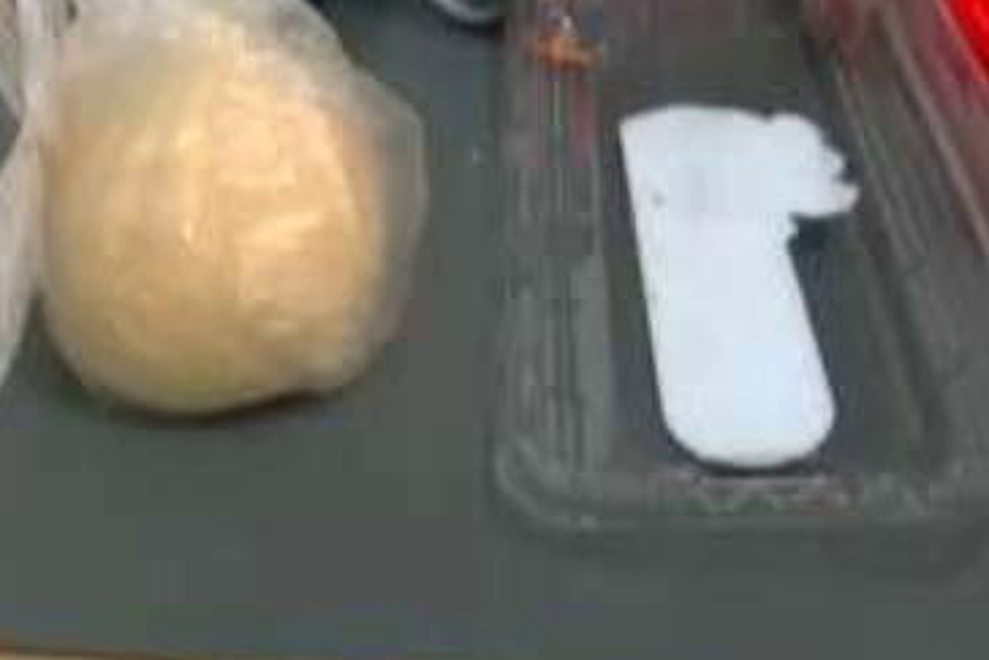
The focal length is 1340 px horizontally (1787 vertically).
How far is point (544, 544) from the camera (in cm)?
25.3
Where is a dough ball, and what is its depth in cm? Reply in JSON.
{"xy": [229, 169], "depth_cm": 26.8}
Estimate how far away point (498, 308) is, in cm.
30.3
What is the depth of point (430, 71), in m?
0.40
